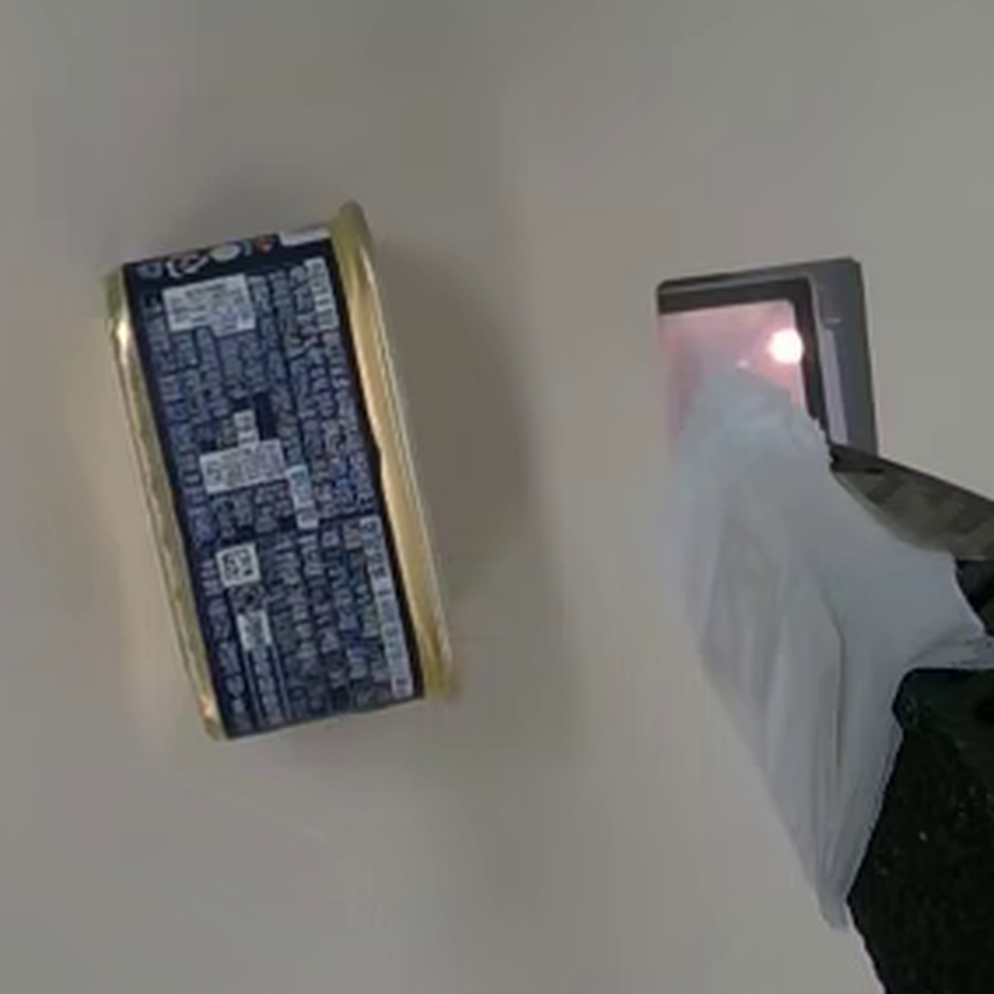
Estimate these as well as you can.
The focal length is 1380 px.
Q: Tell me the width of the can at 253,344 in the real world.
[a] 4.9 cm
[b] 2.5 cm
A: a
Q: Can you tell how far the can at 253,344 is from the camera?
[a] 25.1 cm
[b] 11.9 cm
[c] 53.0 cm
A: a
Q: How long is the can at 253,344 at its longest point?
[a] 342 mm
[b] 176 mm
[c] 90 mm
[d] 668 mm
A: c
